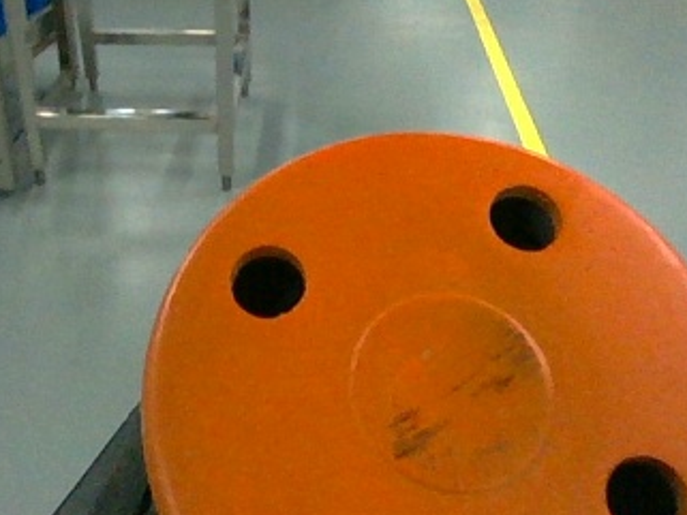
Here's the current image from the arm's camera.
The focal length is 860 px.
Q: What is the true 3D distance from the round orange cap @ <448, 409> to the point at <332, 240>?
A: 0.016 m
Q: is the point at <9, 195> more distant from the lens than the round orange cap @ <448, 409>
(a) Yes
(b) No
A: a
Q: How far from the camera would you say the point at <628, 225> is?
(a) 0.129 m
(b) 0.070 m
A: b
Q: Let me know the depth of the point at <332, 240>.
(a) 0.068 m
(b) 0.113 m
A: a
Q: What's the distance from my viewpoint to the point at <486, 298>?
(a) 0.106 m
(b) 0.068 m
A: b
